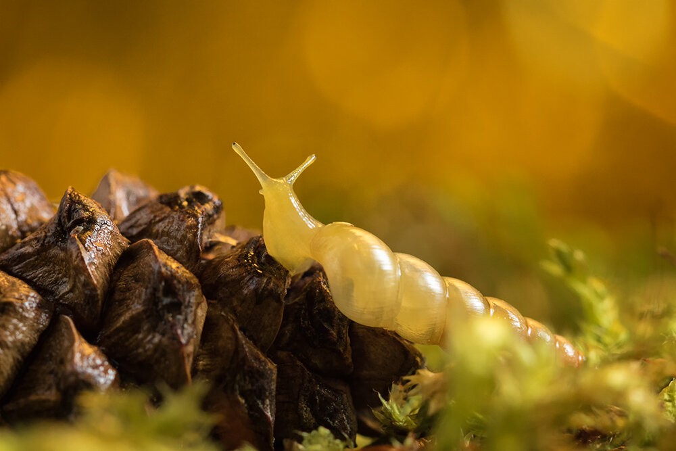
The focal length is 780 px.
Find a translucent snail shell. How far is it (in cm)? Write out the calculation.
Location: (378, 272)
Opposite edges: (232, 145), (578, 364)
Apparent size = √((578 − 232)² + (364 − 145)²) = 409 px
True size ≈ 2.1 cm
Depth = focal length × true size / apparent size = 780 × 2.1 / 409 = 4.0 cm
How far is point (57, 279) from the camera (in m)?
0.037
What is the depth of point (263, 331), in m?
0.039
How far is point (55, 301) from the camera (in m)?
0.036
